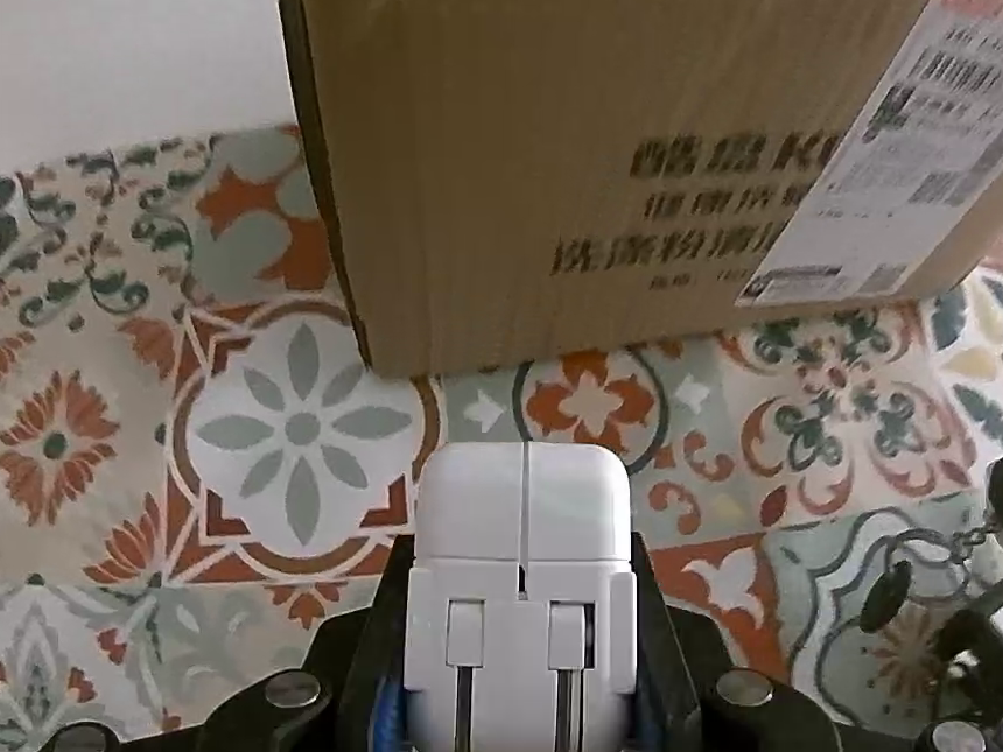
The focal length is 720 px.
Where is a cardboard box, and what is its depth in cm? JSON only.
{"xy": [597, 12], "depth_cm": 11.8}
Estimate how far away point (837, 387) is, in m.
0.241
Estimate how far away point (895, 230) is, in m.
0.202
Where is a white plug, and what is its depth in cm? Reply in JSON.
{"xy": [520, 585], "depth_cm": 8.7}
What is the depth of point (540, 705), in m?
0.081
